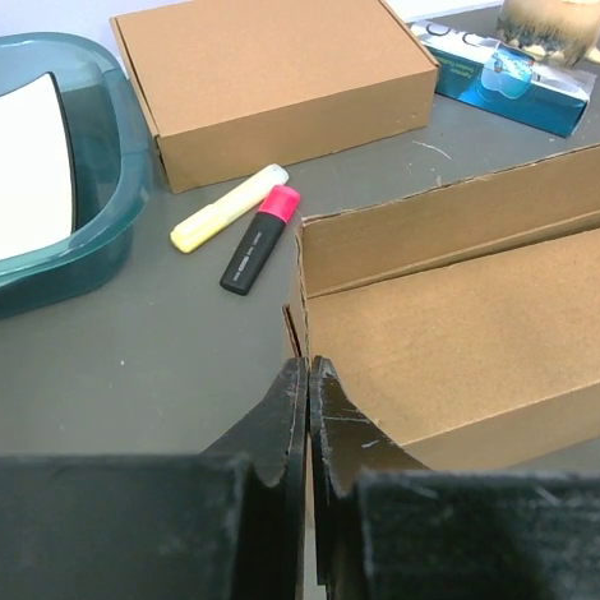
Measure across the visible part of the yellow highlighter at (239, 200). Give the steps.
Physical span ≈ 11.9 cm
Endpoints: (174, 245), (285, 170)
Span in pixels = sqrt((285 - 174)^2 + (245 - 170)^2) = 134 px
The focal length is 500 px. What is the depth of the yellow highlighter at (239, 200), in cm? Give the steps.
Depth = focal length * physical span / span in pixels = 500 * 11.9 / 134 = 44.4 cm
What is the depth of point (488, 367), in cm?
17.1
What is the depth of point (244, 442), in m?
0.085
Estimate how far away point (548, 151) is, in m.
0.479
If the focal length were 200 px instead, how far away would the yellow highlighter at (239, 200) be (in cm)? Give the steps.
Depth = focal length * physical span / span in pixels = 200 * 11.9 / 134 = 17.8 cm
